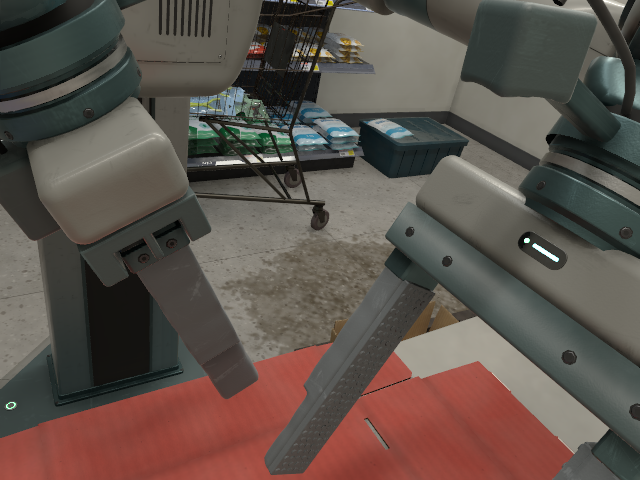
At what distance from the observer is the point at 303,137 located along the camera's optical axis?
2635 mm

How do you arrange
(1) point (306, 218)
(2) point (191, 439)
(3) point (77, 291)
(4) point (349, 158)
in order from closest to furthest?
(2) point (191, 439) < (3) point (77, 291) < (1) point (306, 218) < (4) point (349, 158)

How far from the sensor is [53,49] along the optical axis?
0.17 metres

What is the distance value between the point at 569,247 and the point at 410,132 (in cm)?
286.5

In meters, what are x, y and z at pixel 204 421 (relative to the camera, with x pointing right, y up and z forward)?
(-0.079, -0.124, 0.351)

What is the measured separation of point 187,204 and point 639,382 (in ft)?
0.53

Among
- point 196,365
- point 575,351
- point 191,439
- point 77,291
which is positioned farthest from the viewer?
point 196,365

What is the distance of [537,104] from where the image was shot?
3.31 m

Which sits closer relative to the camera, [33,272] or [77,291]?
[77,291]

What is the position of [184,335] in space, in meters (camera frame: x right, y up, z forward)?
(-0.067, -0.047, 0.253)

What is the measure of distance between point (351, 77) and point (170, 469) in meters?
3.22

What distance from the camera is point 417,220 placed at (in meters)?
0.22

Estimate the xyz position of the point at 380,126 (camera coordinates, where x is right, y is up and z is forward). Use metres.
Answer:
(0.344, 0.645, 2.915)

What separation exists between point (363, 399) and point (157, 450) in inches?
5.99

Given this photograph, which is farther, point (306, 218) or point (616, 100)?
point (306, 218)

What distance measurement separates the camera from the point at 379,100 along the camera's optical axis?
352.6 centimetres

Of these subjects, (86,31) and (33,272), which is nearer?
(86,31)

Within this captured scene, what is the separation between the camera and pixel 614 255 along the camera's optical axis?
0.547 ft

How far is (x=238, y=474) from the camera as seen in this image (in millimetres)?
323

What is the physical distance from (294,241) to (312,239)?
0.09 metres

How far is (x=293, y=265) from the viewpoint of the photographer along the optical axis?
6.606ft

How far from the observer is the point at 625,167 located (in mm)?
165

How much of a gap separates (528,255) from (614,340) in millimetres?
40
